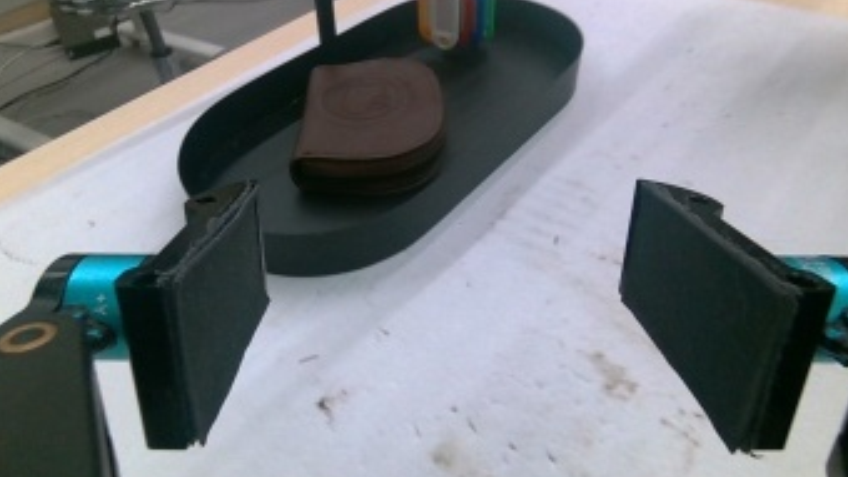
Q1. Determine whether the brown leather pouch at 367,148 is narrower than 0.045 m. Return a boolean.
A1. false

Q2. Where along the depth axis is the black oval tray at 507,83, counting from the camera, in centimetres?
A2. 38.3 cm from the camera.

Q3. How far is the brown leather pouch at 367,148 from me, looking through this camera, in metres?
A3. About 0.293 m from the camera.

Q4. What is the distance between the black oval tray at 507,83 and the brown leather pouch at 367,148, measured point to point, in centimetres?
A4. Just about 14.1 cm.

